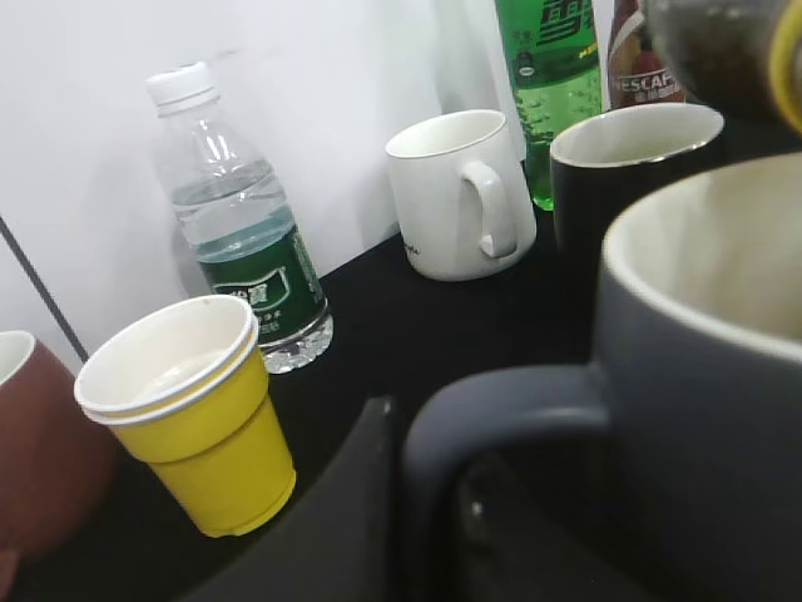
Query: Assuming the axes x right, y down, z forward, what is the location of the white mug in centimetres relative to the camera?
Result: 3.7, -4.5, 36.2
Query: Relative to the camera, where is the green soda bottle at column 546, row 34? Axes are x right, y down, z forward; units are centimetres.
Result: 8.9, -14.9, 37.7
Query: xyz of the yellow paper cup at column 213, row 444 relative to the camera, in centimetres, axes x right, y down, z forward.
Result: -6.9, 6.1, 23.0
